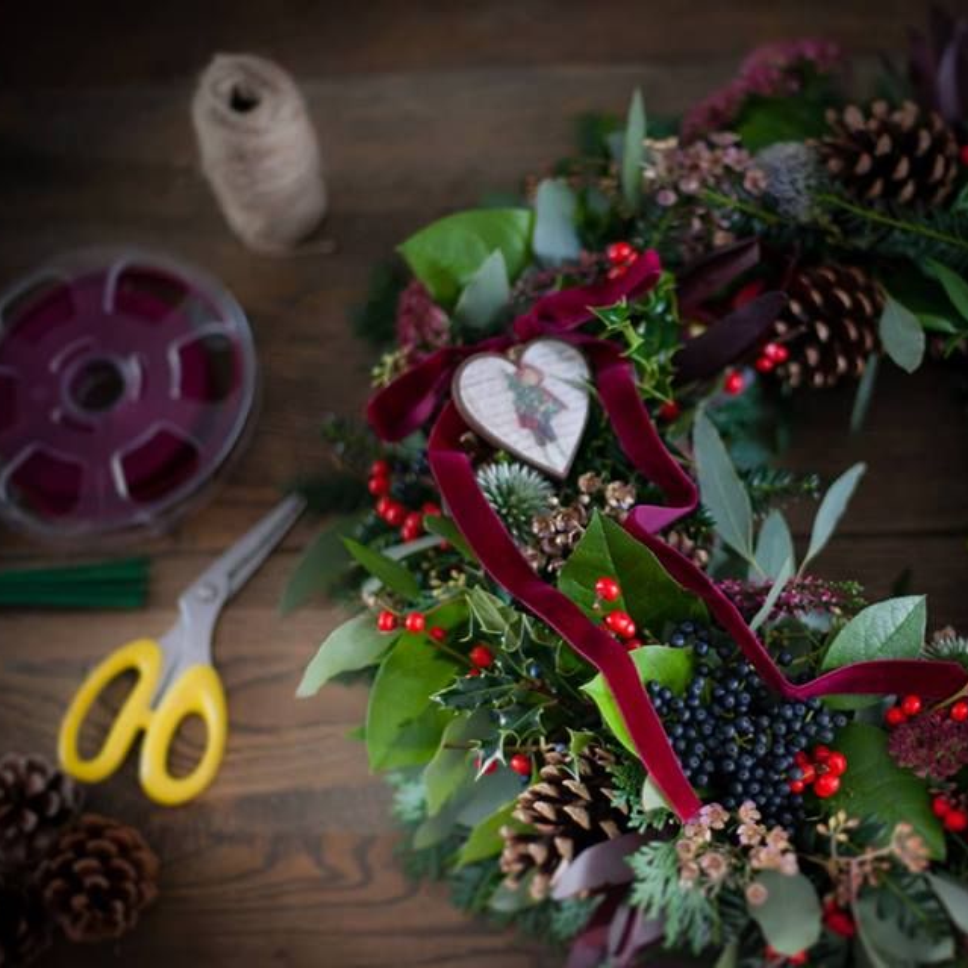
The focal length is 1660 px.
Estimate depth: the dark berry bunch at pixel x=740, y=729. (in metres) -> I'd estimate 0.68 m.
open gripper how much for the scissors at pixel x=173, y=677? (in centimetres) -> Close to 6 cm.
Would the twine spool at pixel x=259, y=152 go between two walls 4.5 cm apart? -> no
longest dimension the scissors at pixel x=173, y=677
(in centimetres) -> I'd say 17 cm.
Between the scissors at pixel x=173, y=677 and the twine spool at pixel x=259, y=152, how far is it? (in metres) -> About 0.27 m apart.
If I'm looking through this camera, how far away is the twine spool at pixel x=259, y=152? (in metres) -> The camera is 0.83 m from the twine spool at pixel x=259, y=152.
